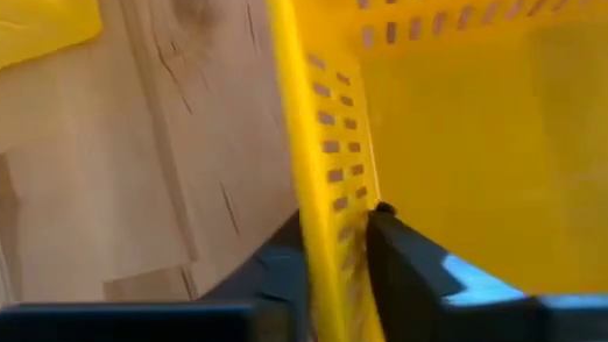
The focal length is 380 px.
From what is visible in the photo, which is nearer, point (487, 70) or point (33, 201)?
point (487, 70)

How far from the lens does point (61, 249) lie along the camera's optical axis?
0.162 metres

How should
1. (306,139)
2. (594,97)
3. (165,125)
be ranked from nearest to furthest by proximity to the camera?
(306,139) → (594,97) → (165,125)

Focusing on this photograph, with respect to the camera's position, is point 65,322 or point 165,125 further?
point 165,125

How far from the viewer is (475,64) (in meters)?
0.121

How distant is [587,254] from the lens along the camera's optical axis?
122 millimetres

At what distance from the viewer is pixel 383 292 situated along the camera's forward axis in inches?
3.39

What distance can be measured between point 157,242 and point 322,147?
10.4 centimetres

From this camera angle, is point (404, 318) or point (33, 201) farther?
point (33, 201)

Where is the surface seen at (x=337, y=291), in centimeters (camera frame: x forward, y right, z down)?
(7.4, 0.6, 2.3)

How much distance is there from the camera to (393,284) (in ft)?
0.262

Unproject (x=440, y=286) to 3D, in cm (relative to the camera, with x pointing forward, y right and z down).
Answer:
(6.4, 2.3, 1.9)

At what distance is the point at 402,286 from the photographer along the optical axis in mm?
75

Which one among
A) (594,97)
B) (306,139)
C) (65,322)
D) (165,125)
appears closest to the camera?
(65,322)

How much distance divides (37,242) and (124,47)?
0.302 feet

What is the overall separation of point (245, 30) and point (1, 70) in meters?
0.108

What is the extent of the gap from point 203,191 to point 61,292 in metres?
0.081

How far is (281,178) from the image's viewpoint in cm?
14.4

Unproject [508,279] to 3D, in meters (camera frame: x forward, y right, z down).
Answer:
(0.126, 0.068, 0.036)

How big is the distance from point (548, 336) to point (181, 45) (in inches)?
5.68

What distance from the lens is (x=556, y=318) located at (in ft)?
0.120

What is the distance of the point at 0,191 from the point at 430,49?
0.184 metres

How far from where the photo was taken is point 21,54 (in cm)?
13.9
